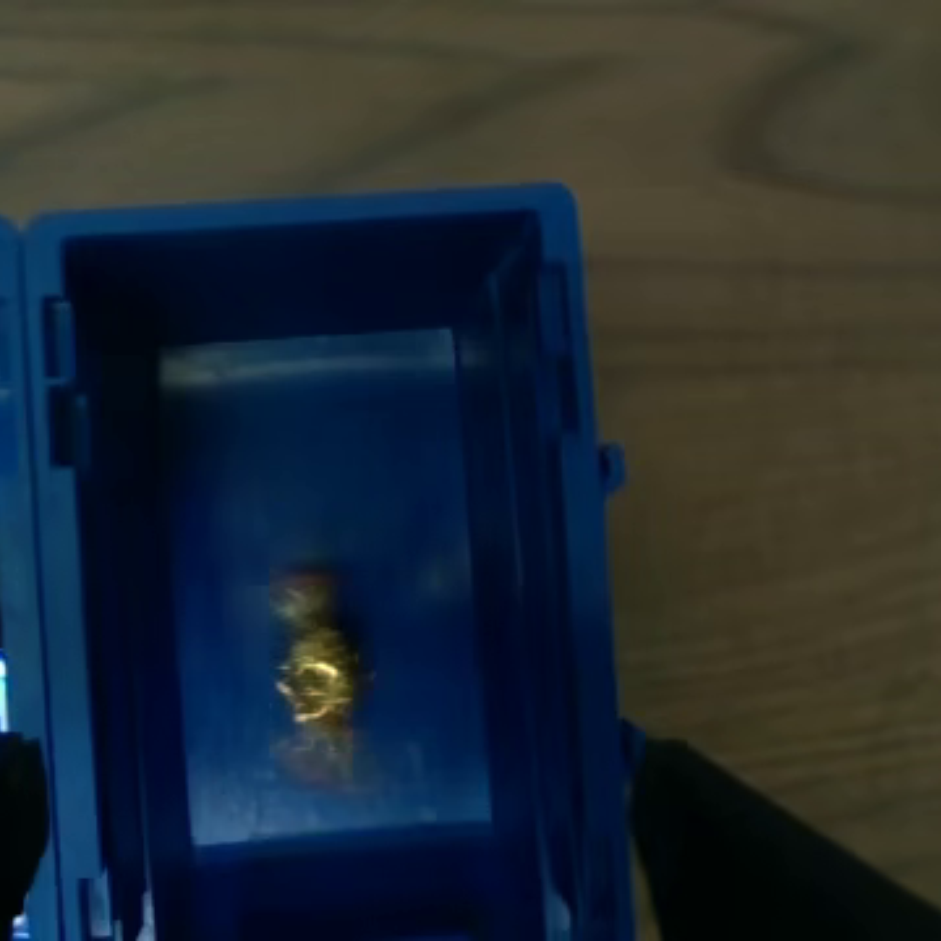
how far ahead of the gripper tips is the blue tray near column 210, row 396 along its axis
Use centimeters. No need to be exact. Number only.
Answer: 14
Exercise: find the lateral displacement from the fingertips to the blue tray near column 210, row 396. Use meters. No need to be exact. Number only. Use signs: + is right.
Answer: -0.04
